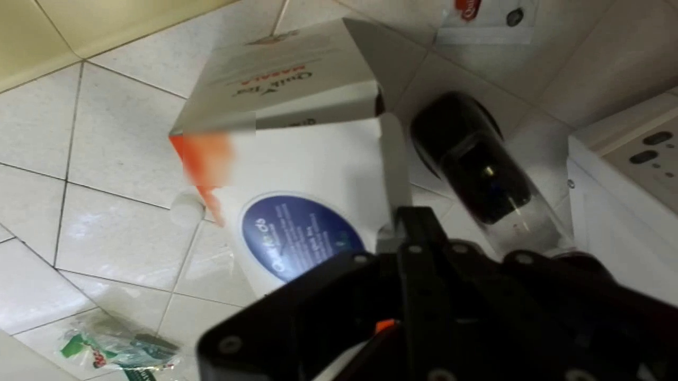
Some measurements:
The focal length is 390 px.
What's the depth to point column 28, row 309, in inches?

About 16in

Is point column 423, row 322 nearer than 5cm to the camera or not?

No

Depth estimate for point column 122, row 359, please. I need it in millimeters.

About 421mm

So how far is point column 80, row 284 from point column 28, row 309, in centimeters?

About 7cm

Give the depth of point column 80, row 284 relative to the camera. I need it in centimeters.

About 39cm

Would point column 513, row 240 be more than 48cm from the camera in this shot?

No

